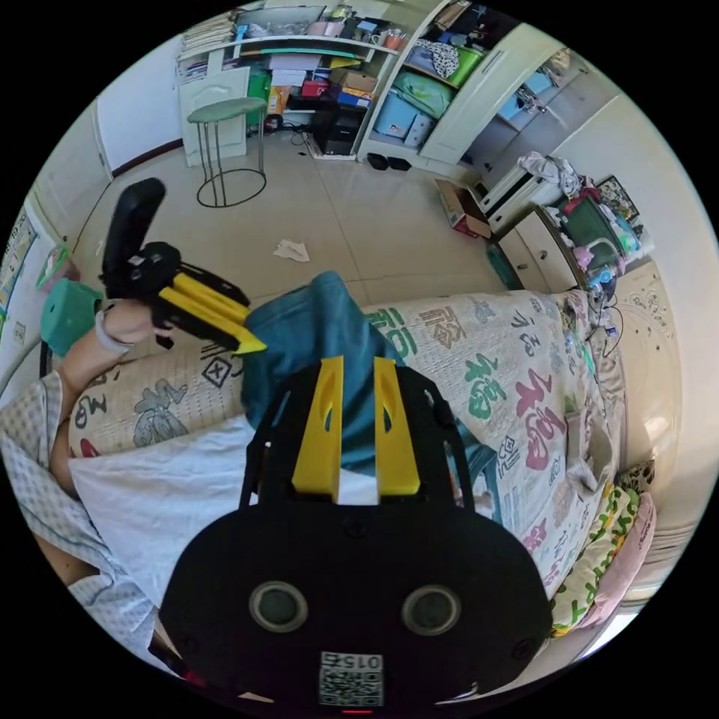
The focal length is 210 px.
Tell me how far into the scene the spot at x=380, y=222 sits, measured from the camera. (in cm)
107.6 centimeters

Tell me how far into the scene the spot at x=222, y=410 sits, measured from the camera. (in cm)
22.6 centimeters

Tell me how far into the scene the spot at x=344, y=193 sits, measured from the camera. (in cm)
107.5 centimeters

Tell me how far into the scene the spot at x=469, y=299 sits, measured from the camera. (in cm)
43.7 centimeters

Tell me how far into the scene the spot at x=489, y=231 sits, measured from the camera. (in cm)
118.6 centimeters

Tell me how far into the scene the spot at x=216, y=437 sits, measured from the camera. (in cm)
21.3 centimeters

